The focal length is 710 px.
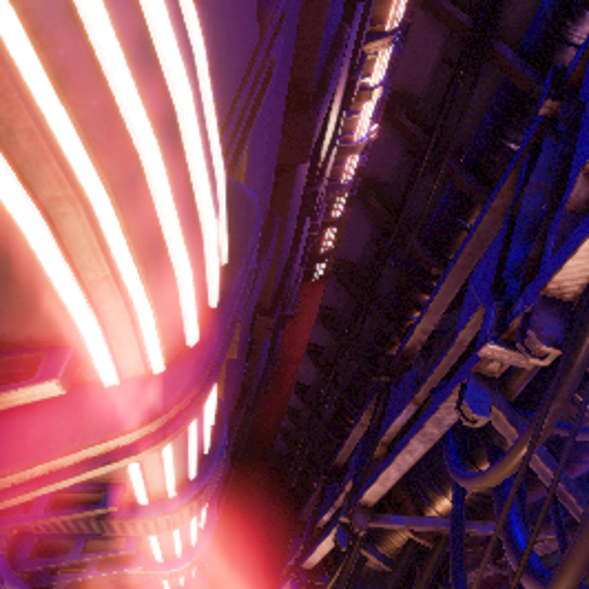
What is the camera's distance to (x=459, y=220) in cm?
977

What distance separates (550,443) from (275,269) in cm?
669

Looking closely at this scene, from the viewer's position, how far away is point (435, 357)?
8168 mm

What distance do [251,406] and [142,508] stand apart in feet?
48.1

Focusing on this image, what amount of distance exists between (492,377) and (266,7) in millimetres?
3482

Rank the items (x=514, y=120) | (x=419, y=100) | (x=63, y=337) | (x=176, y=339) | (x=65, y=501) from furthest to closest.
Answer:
(x=419, y=100)
(x=514, y=120)
(x=65, y=501)
(x=176, y=339)
(x=63, y=337)

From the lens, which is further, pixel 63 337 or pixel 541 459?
pixel 541 459

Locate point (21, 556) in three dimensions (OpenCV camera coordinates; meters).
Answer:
(-1.68, 1.62, 3.97)

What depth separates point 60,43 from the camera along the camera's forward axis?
4.28 ft

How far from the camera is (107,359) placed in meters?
2.03

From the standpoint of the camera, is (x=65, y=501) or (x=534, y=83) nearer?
(x=65, y=501)

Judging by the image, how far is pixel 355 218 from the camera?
11.6m

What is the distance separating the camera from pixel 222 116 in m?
2.63

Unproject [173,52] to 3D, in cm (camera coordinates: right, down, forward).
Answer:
(-27, -49, 159)

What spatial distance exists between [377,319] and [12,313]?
34.6ft

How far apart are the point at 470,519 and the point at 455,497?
1.55m

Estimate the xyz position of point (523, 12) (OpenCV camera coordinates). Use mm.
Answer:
(2140, -2685, 8518)

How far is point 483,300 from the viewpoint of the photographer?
20.7 feet

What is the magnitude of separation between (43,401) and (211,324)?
0.61 meters

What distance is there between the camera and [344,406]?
15.4 m

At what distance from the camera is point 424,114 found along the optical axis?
9809mm

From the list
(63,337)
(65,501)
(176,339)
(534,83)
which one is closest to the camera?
(63,337)

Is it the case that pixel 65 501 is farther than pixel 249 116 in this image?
Yes
